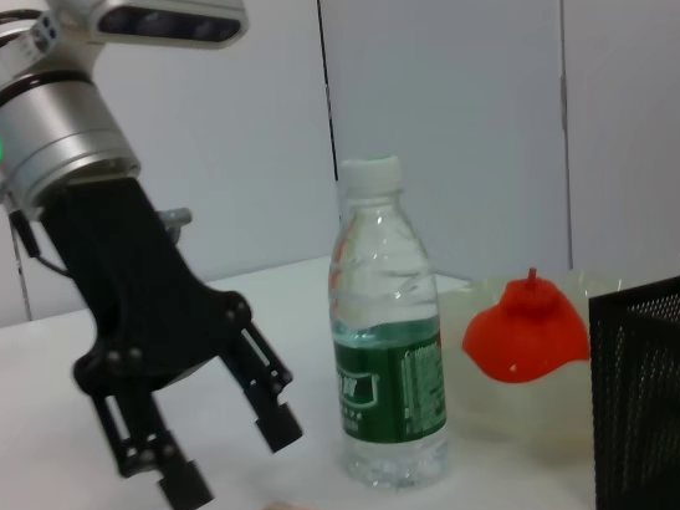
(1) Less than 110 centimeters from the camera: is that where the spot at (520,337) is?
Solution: Yes
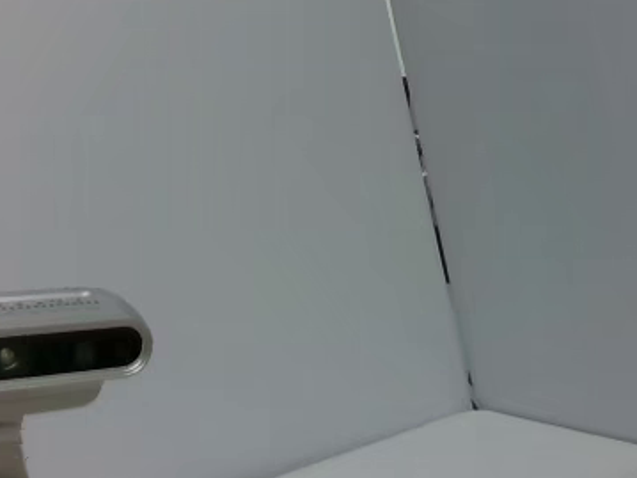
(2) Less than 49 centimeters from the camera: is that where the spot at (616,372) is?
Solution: No
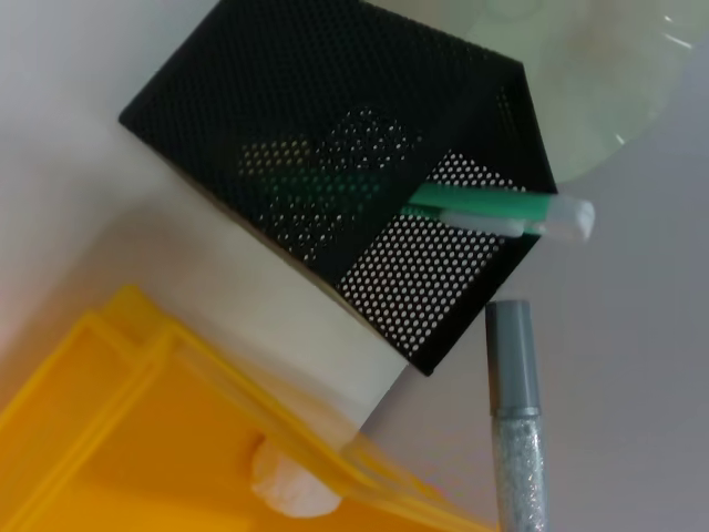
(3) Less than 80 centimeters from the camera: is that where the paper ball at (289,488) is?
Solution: Yes
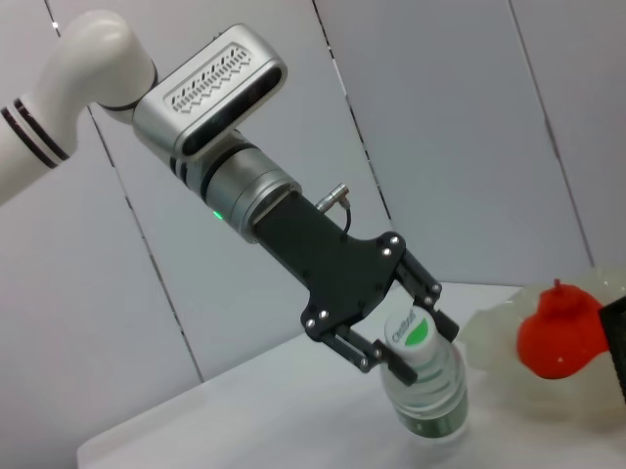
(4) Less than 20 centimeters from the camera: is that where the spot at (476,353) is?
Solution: No
